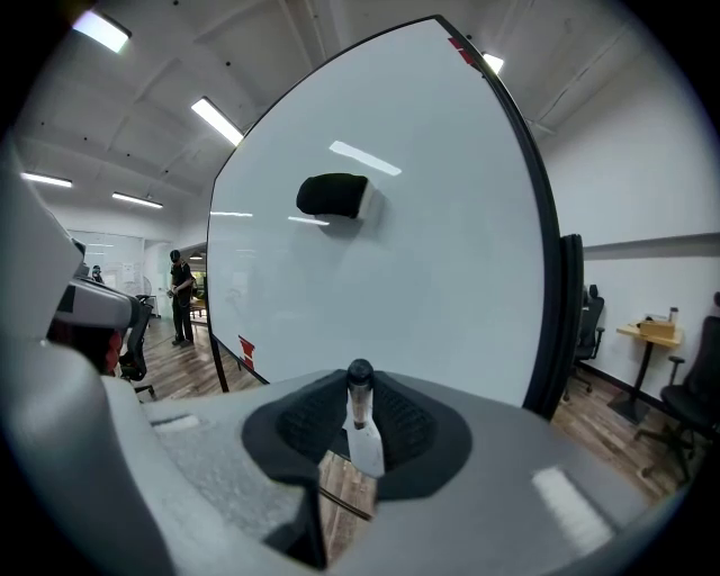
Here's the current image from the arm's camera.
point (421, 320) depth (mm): 185
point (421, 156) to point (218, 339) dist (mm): 1016
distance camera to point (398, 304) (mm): 199
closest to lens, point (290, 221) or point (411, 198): point (411, 198)
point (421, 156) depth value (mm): 171
